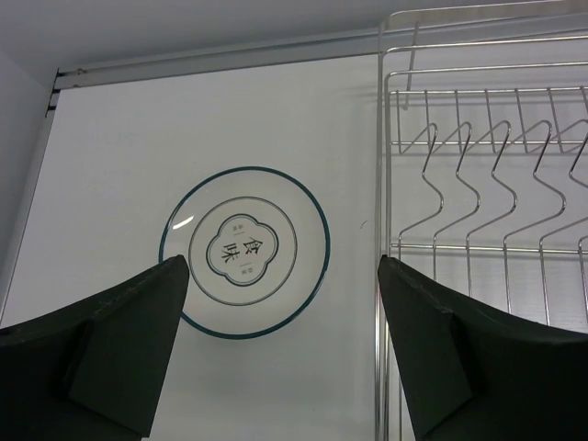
What's the distance from the claw tips to the pale grey plate at pixel (243,250)? Tell me briefly. Answer: Approximately 24.2 centimeters.
